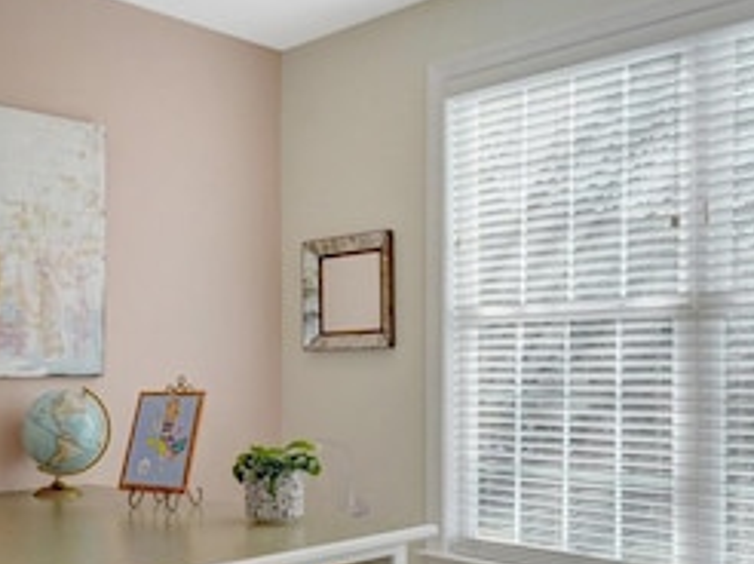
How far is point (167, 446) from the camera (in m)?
2.92
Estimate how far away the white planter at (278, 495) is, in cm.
264.8
